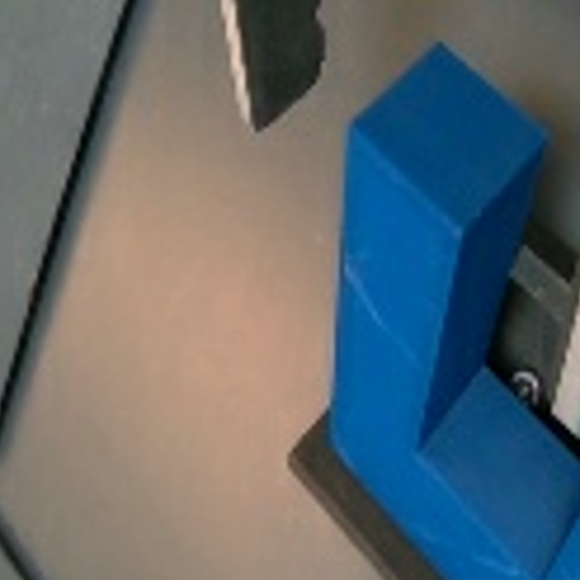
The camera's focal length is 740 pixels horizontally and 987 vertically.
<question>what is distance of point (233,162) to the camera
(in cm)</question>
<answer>28.5</answer>
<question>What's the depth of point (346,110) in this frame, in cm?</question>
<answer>25.8</answer>
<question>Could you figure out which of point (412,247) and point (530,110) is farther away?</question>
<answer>point (530,110)</answer>
